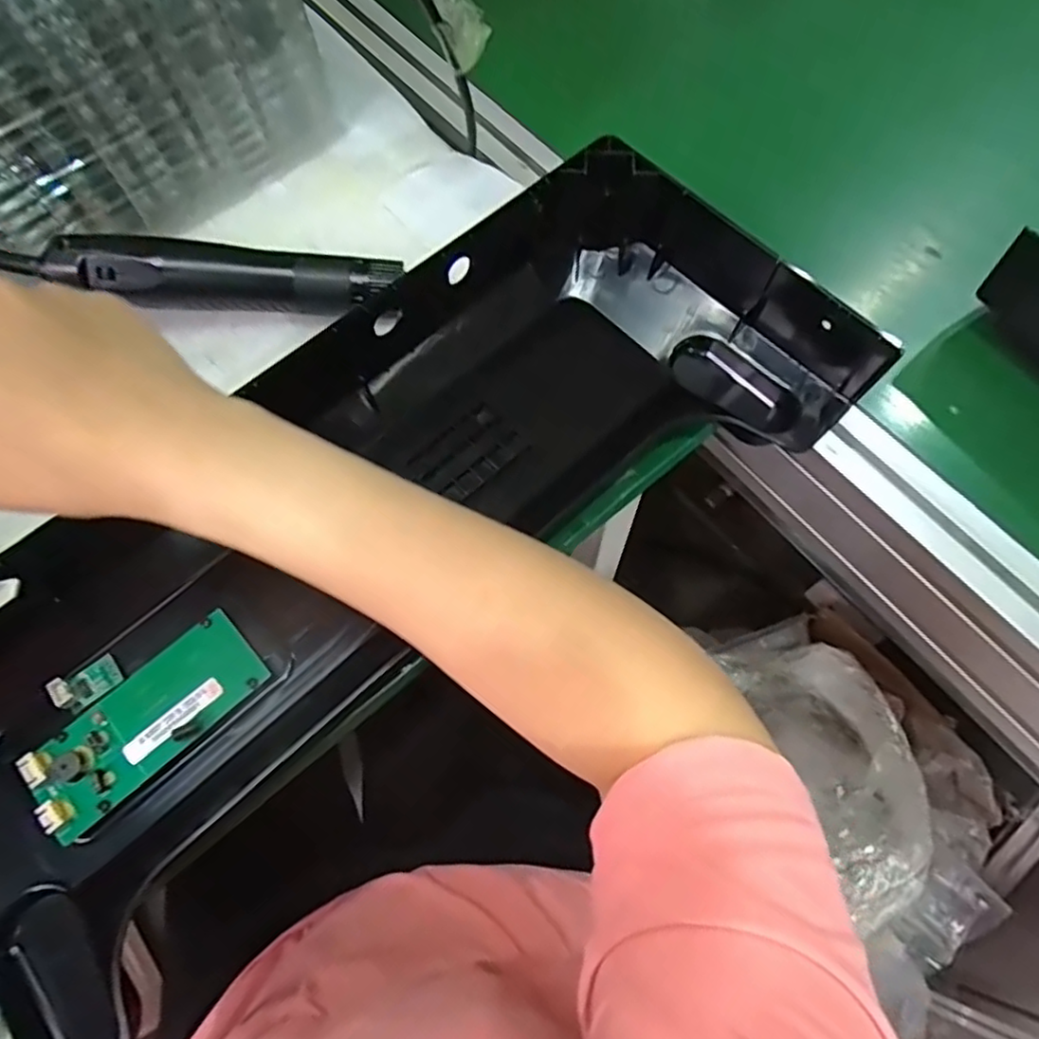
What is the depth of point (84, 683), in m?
0.316
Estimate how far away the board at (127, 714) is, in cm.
31.5
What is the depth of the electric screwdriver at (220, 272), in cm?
38.8
